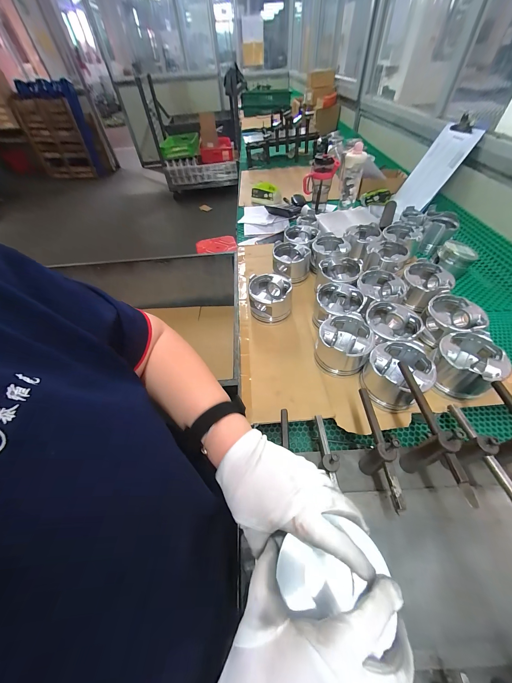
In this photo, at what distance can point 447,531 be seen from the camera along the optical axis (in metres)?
0.298

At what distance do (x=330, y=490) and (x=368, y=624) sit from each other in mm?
91

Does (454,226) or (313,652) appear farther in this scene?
(454,226)

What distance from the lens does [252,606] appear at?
0.640ft

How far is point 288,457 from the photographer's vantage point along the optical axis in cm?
27.8

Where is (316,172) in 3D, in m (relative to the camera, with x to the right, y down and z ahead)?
(0.278, -0.772, 1.077)

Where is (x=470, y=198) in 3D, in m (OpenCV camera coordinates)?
(0.914, -0.608, 1.001)

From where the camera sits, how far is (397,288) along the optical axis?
0.536 m

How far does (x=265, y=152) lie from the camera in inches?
75.02

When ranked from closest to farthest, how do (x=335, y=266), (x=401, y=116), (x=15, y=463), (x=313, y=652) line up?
(x=15, y=463) → (x=313, y=652) → (x=335, y=266) → (x=401, y=116)

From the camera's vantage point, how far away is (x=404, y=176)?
1.197 metres

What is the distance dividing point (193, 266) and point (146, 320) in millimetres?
1069

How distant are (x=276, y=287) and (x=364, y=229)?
37.3 cm

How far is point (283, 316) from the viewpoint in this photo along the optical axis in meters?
0.573

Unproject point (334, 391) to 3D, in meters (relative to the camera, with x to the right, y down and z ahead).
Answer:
(0.154, 0.097, 0.460)

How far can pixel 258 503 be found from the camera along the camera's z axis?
232 mm

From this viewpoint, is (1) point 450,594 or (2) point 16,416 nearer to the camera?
(2) point 16,416

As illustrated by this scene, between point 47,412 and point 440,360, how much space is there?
0.539m

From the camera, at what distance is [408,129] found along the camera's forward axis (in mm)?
1534

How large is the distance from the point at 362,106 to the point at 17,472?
8.474 feet

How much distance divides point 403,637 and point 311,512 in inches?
3.98

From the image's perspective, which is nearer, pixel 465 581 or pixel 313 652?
pixel 313 652

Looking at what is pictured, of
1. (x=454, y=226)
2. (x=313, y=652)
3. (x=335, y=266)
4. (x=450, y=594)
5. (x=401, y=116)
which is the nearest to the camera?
(x=313, y=652)
